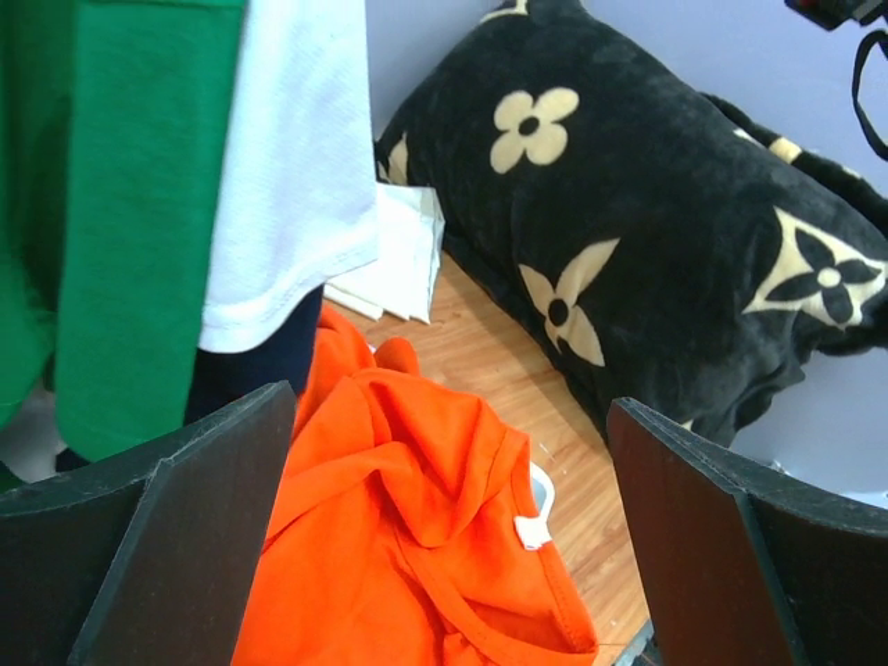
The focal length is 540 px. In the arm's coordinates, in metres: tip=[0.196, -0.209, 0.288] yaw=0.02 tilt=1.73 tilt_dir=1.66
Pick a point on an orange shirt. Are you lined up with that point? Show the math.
Orange shirt: at (396, 562)
Spot straight below the gripper: (311, 608)
Offset right in the picture ~ 0.040 m
Offset up in the picture ~ 0.036 m
Picture right, in the arm's axes = (cos(yaw), sin(yaw)) = (cos(0.02), sin(0.02)) = (1.000, 0.020)
Picture up, in the arm's axes = (-sin(yaw), cos(yaw)) = (-0.020, 1.000)
Move = offset right * picture right + offset up * picture up = 0.040 * (1.000, 0.020) + 0.036 * (-0.020, 1.000) = (0.039, 0.037) m
Target = tip + move = (0.196, -0.209) + (0.039, 0.037) = (0.235, -0.172) m
Length of the move = sqrt(0.039**2 + 0.037**2) = 0.054 m
Lined up (within 0.02 m)? 0.054 >= 0.02, so no
